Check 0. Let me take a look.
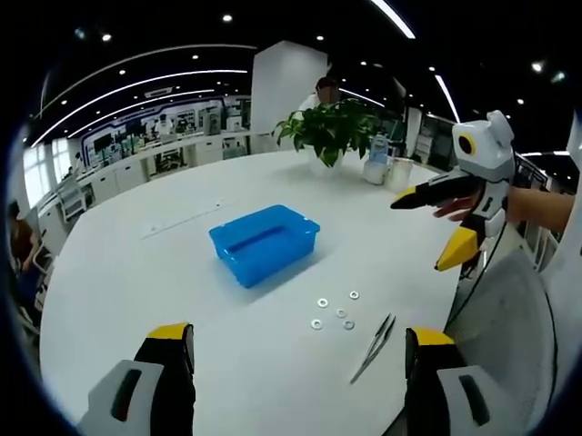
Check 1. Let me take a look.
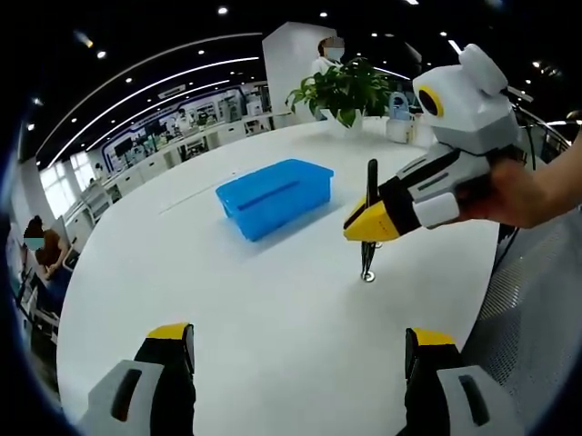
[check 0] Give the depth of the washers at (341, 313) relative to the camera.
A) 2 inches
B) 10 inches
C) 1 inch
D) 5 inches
B)

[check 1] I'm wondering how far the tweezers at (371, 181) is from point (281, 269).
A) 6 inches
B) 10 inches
A)

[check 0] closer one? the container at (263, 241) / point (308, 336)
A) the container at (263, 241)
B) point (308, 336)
B)

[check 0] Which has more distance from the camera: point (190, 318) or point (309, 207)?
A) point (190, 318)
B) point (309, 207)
B)

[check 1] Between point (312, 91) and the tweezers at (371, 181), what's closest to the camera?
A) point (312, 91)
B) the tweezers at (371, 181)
B)

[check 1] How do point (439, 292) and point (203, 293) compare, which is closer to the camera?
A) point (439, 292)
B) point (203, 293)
A)

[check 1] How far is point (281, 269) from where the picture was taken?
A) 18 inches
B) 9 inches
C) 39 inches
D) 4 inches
B)

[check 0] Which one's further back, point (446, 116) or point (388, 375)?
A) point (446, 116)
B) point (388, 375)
A)

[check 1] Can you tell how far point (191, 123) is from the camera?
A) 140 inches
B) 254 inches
A)

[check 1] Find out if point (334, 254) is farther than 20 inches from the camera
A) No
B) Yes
A)

